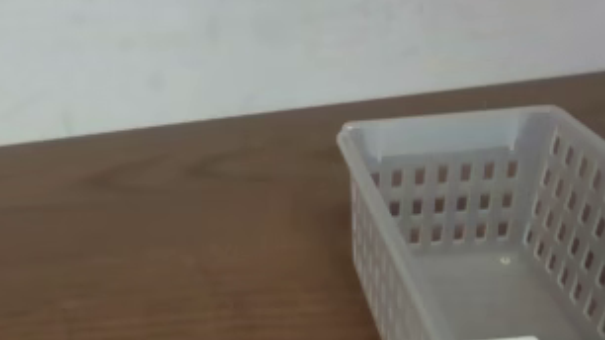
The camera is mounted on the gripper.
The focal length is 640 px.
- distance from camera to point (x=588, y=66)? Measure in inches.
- About 27.6 inches.
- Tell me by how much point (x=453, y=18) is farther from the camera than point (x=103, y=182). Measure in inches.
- About 5.0 inches.
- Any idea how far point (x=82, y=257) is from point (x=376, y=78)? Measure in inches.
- About 13.7 inches.
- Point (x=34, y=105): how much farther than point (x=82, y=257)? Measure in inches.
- About 6.0 inches.
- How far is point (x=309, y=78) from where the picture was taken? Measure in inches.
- About 24.7 inches.
